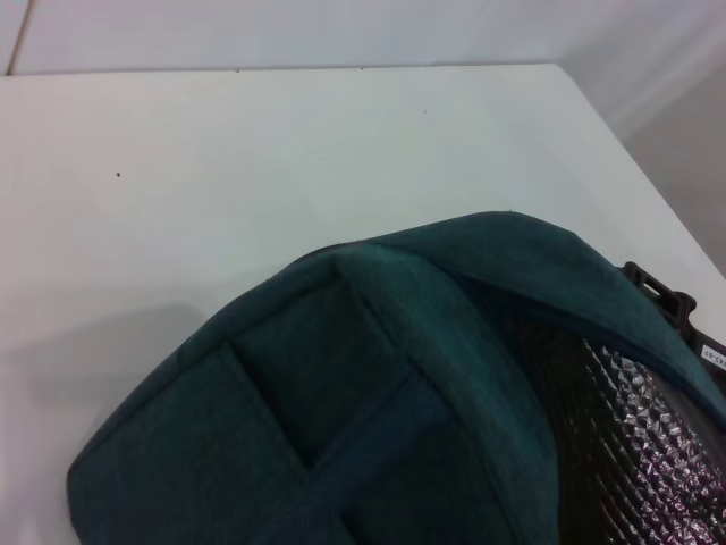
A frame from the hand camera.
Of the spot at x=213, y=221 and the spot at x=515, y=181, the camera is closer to the spot at x=213, y=221.
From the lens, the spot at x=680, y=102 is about 127 cm away.
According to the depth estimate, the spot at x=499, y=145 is 62 cm from the camera.
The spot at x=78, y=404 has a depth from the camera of 29 cm.
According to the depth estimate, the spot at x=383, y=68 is 57 cm from the camera.
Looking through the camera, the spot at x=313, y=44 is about 48 cm away.
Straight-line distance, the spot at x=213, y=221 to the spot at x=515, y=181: 31 cm.
